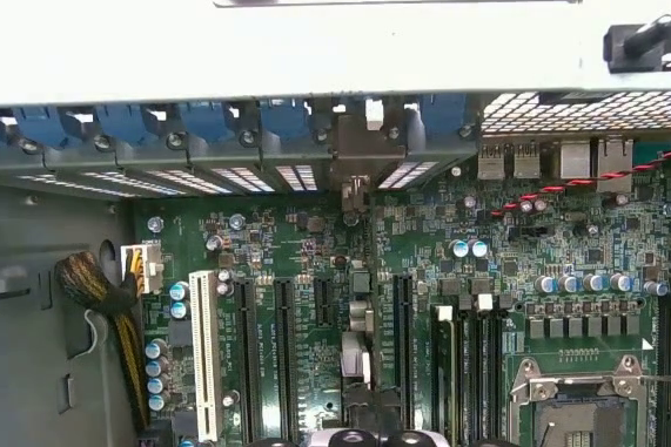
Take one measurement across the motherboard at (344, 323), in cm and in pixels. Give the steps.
True size ≈ 27.6 cm
Edges: (143, 323), (659, 323)
Apparent size = 659 − 143 = 516 px
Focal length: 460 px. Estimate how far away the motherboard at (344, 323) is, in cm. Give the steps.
Depth = focal length × true size / apparent size = 460 × 27.6 / 516 = 24.6 cm
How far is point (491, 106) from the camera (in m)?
0.159
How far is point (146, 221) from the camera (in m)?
0.238
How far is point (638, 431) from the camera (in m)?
0.252
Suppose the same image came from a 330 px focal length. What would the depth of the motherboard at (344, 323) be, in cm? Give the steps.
Depth = focal length × true size / apparent size = 330 × 27.6 / 516 = 17.7 cm
